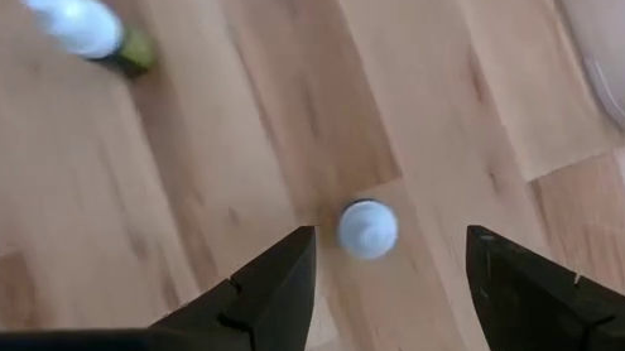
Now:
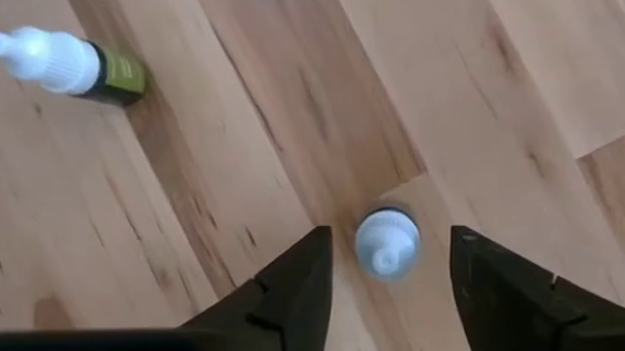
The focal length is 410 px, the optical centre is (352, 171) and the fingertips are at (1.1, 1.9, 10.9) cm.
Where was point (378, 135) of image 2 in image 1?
[362, 139]
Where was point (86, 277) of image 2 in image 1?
[59, 239]
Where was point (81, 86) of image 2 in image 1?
[98, 52]
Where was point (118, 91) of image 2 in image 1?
[127, 62]
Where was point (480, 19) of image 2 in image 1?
[461, 56]
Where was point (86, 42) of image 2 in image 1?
[112, 12]
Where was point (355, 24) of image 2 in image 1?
[356, 40]
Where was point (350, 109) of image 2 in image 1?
[341, 113]
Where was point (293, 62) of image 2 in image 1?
[296, 64]
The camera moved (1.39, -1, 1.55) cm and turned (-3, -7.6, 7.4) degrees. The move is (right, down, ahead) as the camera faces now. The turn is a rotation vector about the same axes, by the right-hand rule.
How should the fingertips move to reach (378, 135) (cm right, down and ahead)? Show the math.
Same point in image 1: (362, 139)
Lens distortion: small
Without the rotation = (362, 139) rotated by (3, 7.6, -7.4) degrees = (411, 112)
Shift in x = 411 - 378 = 33 px
Pixels from centre = 411 - 352 = 59 px
Depth = (focal length · move right - pixels from centre · move ahead) / shift = (410 · 1.39 - 59 · 1.55) / 33 = (569.9 - 91.45) / 33 = 478.45 / 33 = 14.5 cm
Right of the camera = (x - centre x) · depth / focal length = (378 - 352) · 14.5 / 410 = 0.9 cm
Down from the camera = (y - centre y) · depth / focal length = (135 - 171) · 14.5 / 410 = -1.3 cm
From the fingertips = (right, down, depth) - fingertips = (0.9, -1.3, 14.5) - (1.1, 1.9, 10.9) = (-0.2, -3.2, 3.6) cm
Would closing now pinch that exact spot? no
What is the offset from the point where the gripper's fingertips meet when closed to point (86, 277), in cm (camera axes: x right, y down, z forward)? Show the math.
Same point in image 1: (59, 239)
Lens distortion: small
Without the rotation = (59, 239) rotated by (3, 7.6, -7.4) degrees = (145, 243)
Shift in x = 145 - 86 = 59 px
Pixels from centre = 145 - 352 = -207 px
Depth = (focal length · move right - pixels from centre · move ahead) / shift = (410 · 1.39 - (-207) · 1.55) / 59 = (569.9 - (-320.85)) / 59 = 890.75 / 59 = 15.1 cm
Right of the camera = (x - centre x) · depth / focal length = (86 - 352) · 15.1 / 410 = -9.8 cm
Down from the camera = (y - centre y) · depth / focal length = (277 - 171) · 15.1 / 410 = 3.9 cm
From the fingertips = (right, down, depth) - fingertips = (-9.8, 3.9, 15.1) - (1.1, 1.9, 10.9) = (-10.9, 2.0, 4.2) cm
Would closing now pinch that exact spot? no
